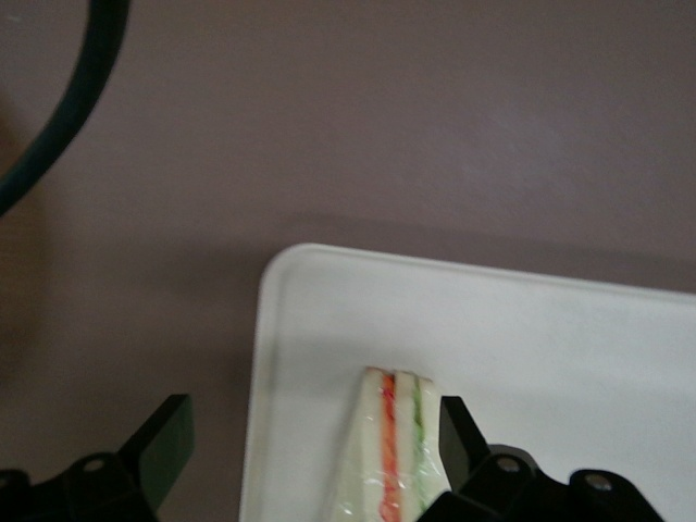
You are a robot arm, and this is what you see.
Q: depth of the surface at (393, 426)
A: around 254 mm
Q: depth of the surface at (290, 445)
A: around 298 mm
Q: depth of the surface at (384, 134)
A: around 265 mm
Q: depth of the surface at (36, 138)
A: around 286 mm
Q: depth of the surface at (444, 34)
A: around 254 mm
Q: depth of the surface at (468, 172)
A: around 264 mm
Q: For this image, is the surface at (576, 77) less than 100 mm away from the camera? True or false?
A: false
